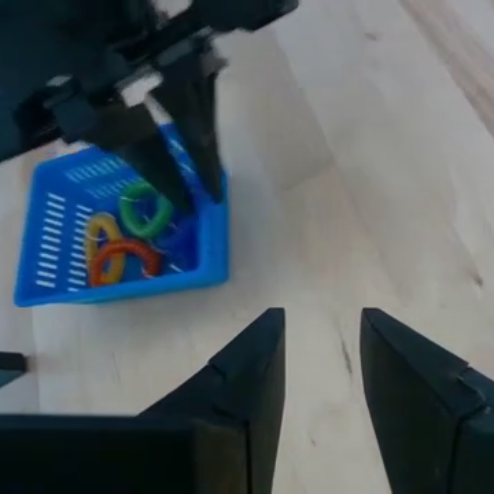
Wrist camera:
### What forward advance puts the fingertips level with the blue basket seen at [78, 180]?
~25.4 centimeters

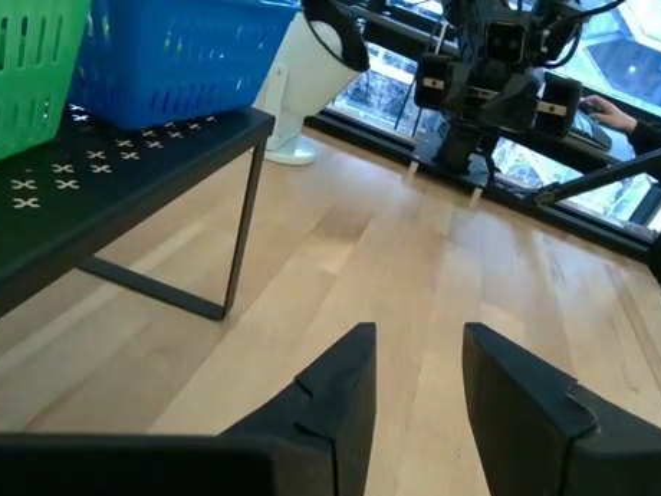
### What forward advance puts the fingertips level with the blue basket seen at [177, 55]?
~10.1 centimeters

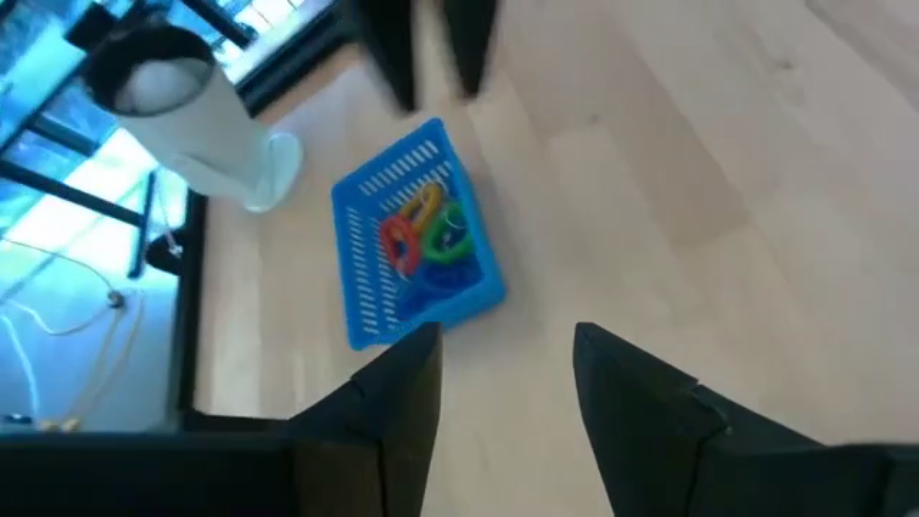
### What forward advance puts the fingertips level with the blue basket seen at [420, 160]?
~28.8 centimeters

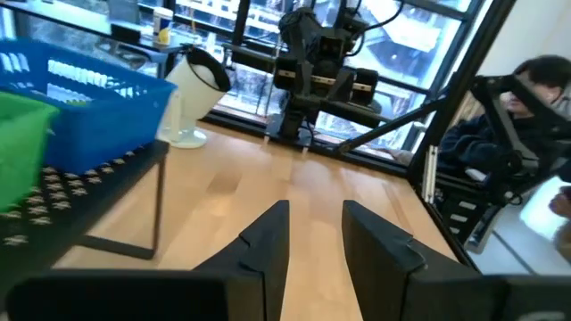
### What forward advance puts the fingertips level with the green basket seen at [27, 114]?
~6.1 centimeters

